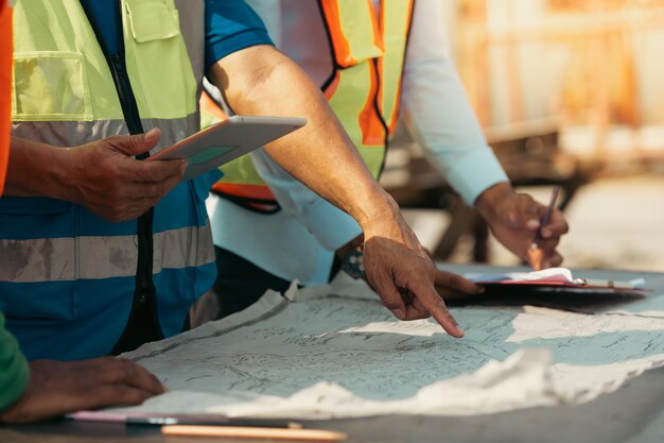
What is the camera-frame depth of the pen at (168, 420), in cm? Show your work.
Opposite edges: (65, 417), (297, 423)
Actual size across the line of sight ≈ 23.1 cm
Size in the image = √((297 - 65)² + (423 - 417)²) = 232 px
Focal length ≈ 1570 px
Distance from the camera = focal length × actual size / size in the image = 1570 × 23.1 / 232 = 156.3 cm
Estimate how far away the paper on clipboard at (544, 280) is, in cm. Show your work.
Opposite edges: (464, 274), (645, 283)
Actual size across the line of sight ≈ 26.3 cm
Size in the image = √((645 - 464)² + (283 - 274)²) = 181 px
Distance from the camera = focal length × actual size / size in the image = 1570 × 26.3 / 181 = 228.1 cm
